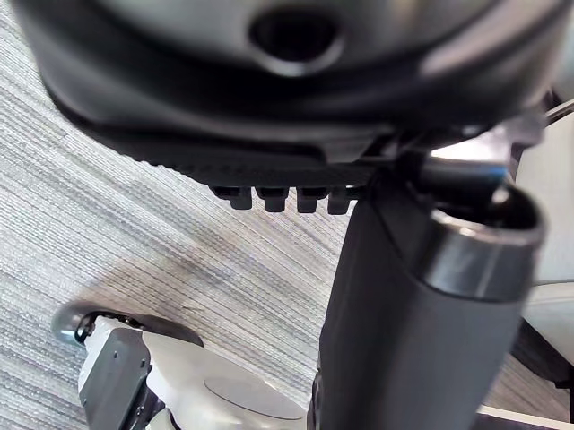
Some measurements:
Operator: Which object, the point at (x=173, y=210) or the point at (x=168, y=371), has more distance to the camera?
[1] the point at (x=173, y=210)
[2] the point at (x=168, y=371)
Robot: 1
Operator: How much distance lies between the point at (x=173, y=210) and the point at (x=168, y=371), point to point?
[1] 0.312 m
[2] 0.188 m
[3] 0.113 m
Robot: 1
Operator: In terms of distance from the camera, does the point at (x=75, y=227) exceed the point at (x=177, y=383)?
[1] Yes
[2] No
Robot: 1
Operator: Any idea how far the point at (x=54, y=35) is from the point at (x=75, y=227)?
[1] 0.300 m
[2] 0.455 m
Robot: 2
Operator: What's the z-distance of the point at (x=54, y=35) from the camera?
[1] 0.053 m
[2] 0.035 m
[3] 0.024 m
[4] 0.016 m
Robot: 2
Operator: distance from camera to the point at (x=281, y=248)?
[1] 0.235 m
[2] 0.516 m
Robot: 2
